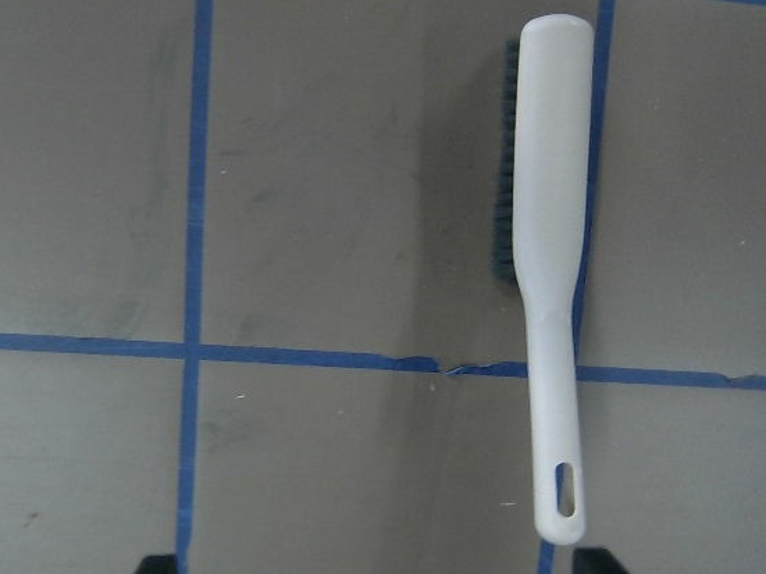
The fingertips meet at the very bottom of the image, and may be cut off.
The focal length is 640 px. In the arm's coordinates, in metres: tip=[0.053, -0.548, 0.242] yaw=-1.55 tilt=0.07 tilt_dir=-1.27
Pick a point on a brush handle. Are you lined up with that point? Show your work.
Brush handle: at (558, 41)
Going straight down, the gripper lands at: (318, 397)
Offset right in the image ≈ 0.123 m
Offset up in the image ≈ 0.194 m
Image right, in the arm's axes = (cos(yaw), sin(yaw)) = (cos(-1.55), sin(-1.55)) = (0.021, -1.000)
Image up, in the arm's axes = (-sin(yaw), cos(yaw)) = (1.000, 0.021)
Move = offset right × image right + offset up × image up = 0.123 × (0.021, -1.000) + 0.194 × (1.000, 0.021) = (0.197, -0.119) m
Target = tip + move = (0.053, -0.548) + (0.197, -0.119) = (0.250, -0.667) m
Length of the move = √(0.197² + (-0.119)²) = 0.230 m
Lined up (within 0.02 m)? 0.230 ≥ 0.02, so no
